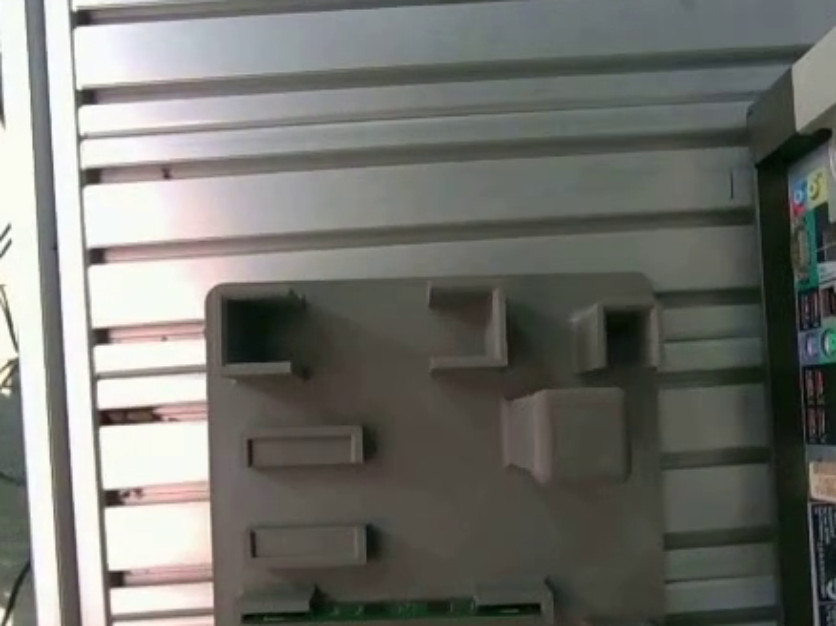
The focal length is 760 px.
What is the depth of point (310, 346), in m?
0.363
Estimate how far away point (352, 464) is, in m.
0.362
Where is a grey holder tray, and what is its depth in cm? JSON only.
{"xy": [438, 462], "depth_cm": 36.3}
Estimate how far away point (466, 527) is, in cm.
36.3
